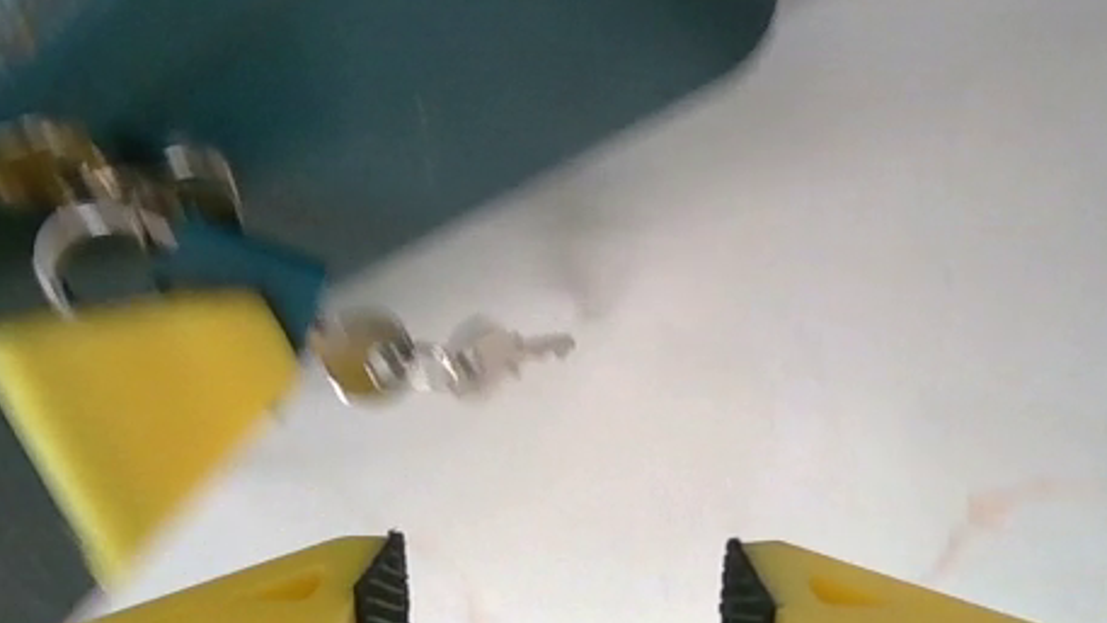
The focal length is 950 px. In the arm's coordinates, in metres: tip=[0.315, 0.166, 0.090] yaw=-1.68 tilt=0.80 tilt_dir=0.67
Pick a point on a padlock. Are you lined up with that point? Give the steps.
Padlock: pixel (241, 272)
Going straight down, the gripper lands at: (839, 479)
Offset right in the image ≈ -0.064 m
Offset up in the image ≈ 0.033 m
Image right, in the arm's axes = (cos(yaw), sin(yaw)) = (cos(-1.68), sin(-1.68)) = (-0.109, -0.994)
Image up, in the arm's axes = (-sin(yaw), cos(yaw)) = (0.994, -0.109)
Move = offset right × image right + offset up × image up = -0.064 × (-0.109, -0.994) + 0.033 × (0.994, -0.109) = (0.040, 0.060) m
Goal = tip + move = (0.315, 0.166) + (0.040, 0.060) = (0.355, 0.226) m
Length of the move = √(0.040² + 0.060²) = 0.072 m
Lined up (within 0.02 m)? 0.072 ≥ 0.02, so no
